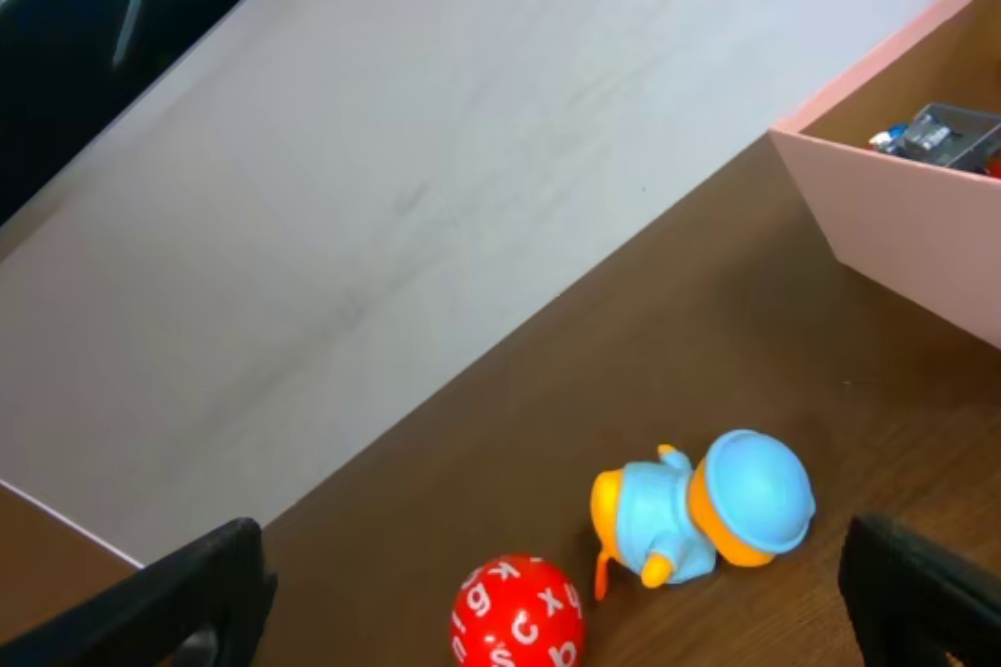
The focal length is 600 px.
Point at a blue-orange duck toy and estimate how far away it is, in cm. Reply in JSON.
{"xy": [677, 512], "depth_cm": 27.7}
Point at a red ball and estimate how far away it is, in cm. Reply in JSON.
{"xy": [516, 610], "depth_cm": 26.5}
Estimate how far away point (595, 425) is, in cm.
43.1
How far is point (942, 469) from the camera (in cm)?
24.9
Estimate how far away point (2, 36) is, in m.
0.488
